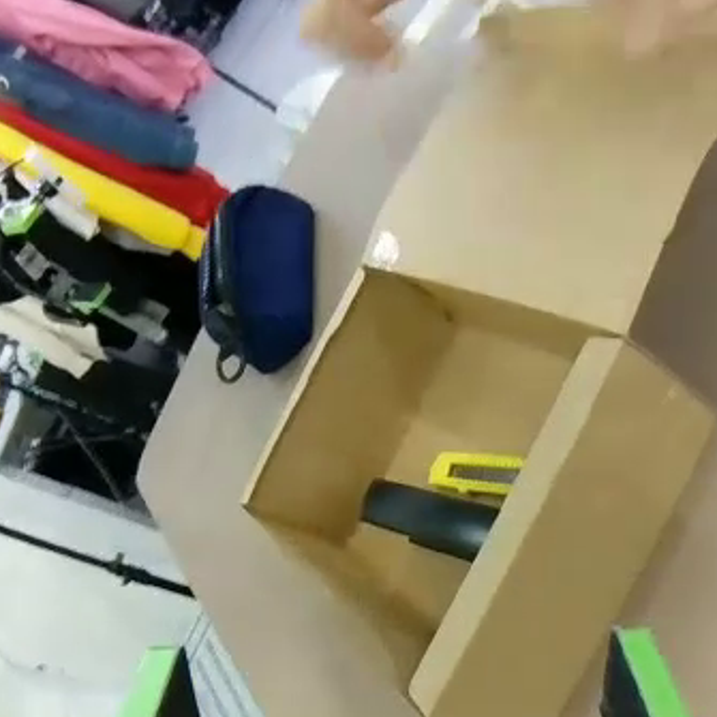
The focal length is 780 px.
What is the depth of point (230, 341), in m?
0.679
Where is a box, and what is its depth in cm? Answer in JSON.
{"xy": [611, 437], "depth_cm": 31.6}
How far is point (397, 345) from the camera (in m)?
0.521
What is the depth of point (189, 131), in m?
1.816
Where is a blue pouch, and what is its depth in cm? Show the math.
Position in the image: (260, 245)
Endpoints: (200, 284), (313, 284)
Span in pixels = 313 − 200 = 113 px
Real span ≈ 10.8 cm
Distance from the camera = focal length × real span / span in pixels = 780 × 10.8 / 113 = 74.5 cm
